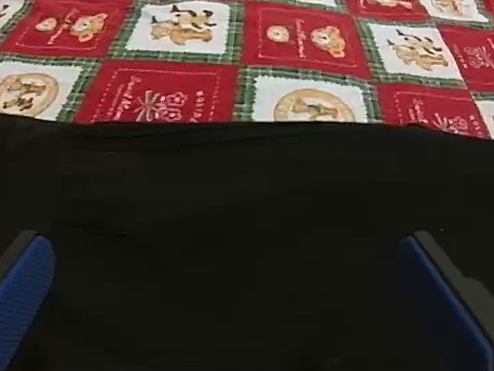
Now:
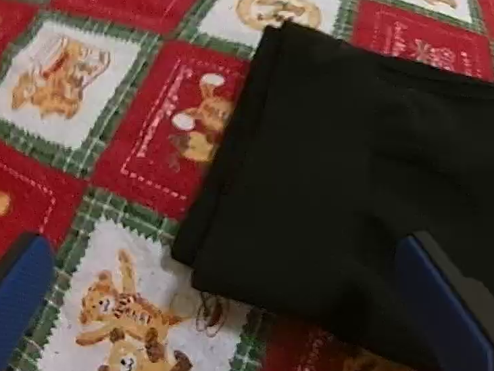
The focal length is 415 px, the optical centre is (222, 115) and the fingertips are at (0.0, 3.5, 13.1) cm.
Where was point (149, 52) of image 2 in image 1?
out of view
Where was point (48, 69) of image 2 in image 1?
out of view
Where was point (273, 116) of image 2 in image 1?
out of view
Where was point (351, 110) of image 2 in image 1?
[36, 187]
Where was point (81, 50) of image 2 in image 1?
out of view
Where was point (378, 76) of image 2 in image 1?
[73, 146]
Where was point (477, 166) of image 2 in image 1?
[161, 220]
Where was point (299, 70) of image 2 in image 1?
out of view
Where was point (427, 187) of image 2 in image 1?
[101, 249]
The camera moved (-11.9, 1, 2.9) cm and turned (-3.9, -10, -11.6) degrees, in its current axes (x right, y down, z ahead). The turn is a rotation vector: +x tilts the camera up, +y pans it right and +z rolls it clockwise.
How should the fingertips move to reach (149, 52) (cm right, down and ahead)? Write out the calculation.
In image 1: out of view, so can't triangulate
Depth: about 22.7 cm
Right of the camera = (x - centre x) * depth / focal length = (149 - 222) * 22.7 / 415 = -4.0 cm
Down from the camera = (y - centre y) * depth / focal length = (52 - 115) * 22.7 / 415 = -3.4 cm
From the fingertips = (right, down, depth) - fingertips = (-4.0, -3.4, 22.7) - (0.0, 3.5, 13.1) = (-4.0, -6.9, 9.6) cm
Between the fingers? no
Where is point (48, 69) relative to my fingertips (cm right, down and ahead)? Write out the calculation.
In image 1: out of view, so can't triangulate
Depth: about 22.2 cm
Right of the camera: about -9.9 cm
Down from the camera: about -2.7 cm
From the fingertips = (right, down, depth) - fingertips = (-9.9, -2.7, 22.2) - (0.0, 3.5, 13.1) = (-9.9, -6.2, 9.1) cm
Between the fingers? no
